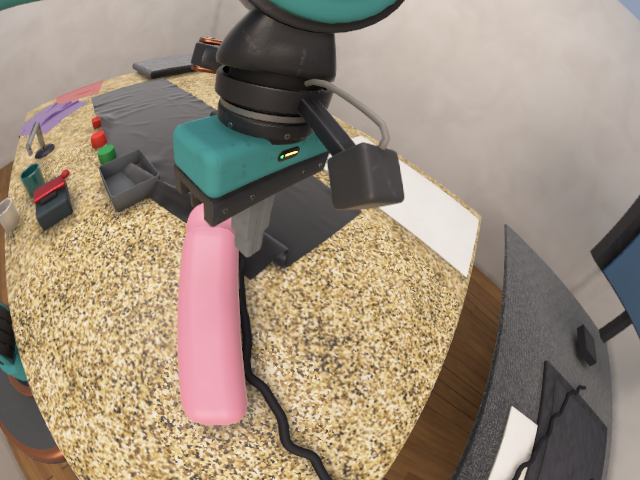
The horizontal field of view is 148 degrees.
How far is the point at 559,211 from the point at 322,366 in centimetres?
198.8

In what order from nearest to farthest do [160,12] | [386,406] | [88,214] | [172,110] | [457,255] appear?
[386,406], [88,214], [457,255], [172,110], [160,12]

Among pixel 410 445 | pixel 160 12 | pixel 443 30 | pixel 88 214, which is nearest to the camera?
pixel 88 214

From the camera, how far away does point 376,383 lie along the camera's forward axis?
1.228ft

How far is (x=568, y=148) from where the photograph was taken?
0.98 m

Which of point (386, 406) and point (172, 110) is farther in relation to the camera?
point (172, 110)

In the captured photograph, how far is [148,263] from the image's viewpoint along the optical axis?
15.40 inches

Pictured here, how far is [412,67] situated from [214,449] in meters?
2.13

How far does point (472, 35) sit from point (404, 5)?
0.54 metres

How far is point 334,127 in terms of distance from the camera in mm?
104

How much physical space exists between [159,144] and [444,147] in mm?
1786

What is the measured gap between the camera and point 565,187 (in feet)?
3.63

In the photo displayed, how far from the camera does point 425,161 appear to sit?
5.769 feet

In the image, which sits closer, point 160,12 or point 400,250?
point 400,250

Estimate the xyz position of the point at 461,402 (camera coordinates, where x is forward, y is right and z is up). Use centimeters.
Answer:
(104.6, 81.6, -93.7)

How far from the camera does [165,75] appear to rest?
1044mm

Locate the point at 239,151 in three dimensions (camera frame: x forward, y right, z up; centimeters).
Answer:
(11.2, -4.0, 4.4)

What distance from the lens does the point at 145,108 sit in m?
0.76

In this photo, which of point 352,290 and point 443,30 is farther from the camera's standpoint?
point 443,30

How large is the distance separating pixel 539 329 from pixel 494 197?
4.181ft

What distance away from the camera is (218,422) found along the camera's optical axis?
0.23m

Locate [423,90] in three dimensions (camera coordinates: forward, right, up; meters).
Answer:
(1.474, 0.758, 1.095)

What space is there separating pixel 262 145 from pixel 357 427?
410mm
